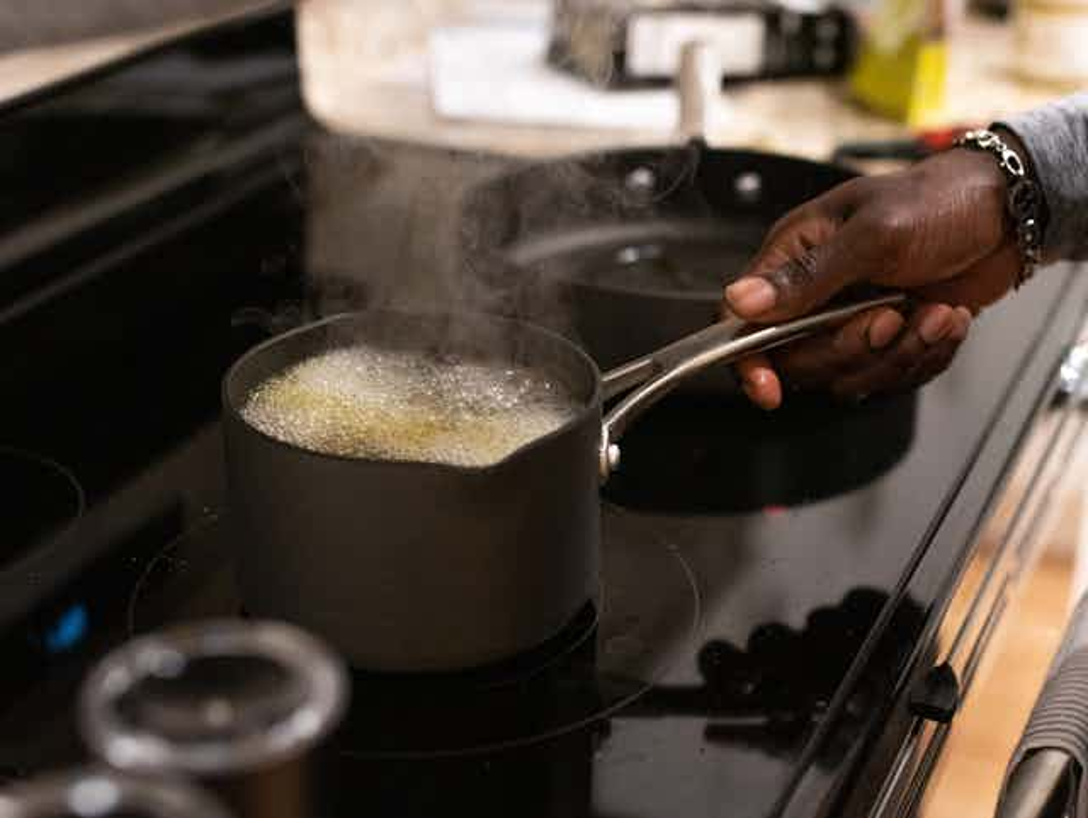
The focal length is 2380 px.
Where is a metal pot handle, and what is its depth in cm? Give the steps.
Position in the image: (696, 361)
Edges: (604, 419), (903, 293)
Size in pixels = sqrt((903 - 604)^2 + (419 - 293)^2) = 324 px
Actual size: about 14.9 cm
Distance = focal length * actual size / size in pixels = 2380 * 14.9 / 324 = 109.5 cm
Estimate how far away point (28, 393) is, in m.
1.20
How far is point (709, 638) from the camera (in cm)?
101.4
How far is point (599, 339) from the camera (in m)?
1.20
